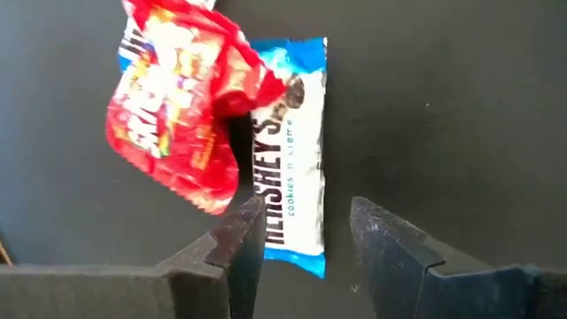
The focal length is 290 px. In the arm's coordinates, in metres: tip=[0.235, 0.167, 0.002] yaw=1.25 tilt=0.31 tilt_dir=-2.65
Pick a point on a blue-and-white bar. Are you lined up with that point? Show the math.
Blue-and-white bar: at (292, 151)
Going straight down, the gripper lands at: (314, 207)
Error right in the picture ≈ -0.009 m
Error up in the picture ≈ 0.022 m
Picture right, in the arm's axes = (cos(yaw), sin(yaw)) = (cos(1.25), sin(1.25)) = (0.315, 0.949)
Picture up, in the arm's axes = (-sin(yaw), cos(yaw)) = (-0.949, 0.315)
Move = error right · picture right + error up · picture up = -0.009 · (0.315, 0.949) + 0.022 · (-0.949, 0.315) = (-0.024, -0.002) m
New position = tip + move = (0.235, 0.167) + (-0.024, -0.002) = (0.211, 0.165) m
Length of the move = √((-0.024)² + (-0.002)²) = 0.024 m
Lined up (within 0.02 m)? 0.024 ≥ 0.02, so no
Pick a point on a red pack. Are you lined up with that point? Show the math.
Red pack: at (173, 115)
Going straight down, the gripper lands at: (314, 207)
Error right in the picture ≈ -0.050 m
Error up in the picture ≈ 0.036 m
Picture right, in the arm's axes = (cos(yaw), sin(yaw)) = (cos(1.25), sin(1.25)) = (0.315, 0.949)
Picture up, in the arm's axes = (-sin(yaw), cos(yaw)) = (-0.949, 0.315)
Move = error right · picture right + error up · picture up = -0.050 · (0.315, 0.949) + 0.036 · (-0.949, 0.315) = (-0.050, -0.036) m
New position = tip + move = (0.235, 0.167) + (-0.050, -0.036) = (0.185, 0.131) m
Length of the move = √((-0.050)² + (-0.036)²) = 0.062 m
Lined up (within 0.02 m)? 0.062 ≥ 0.02, so no
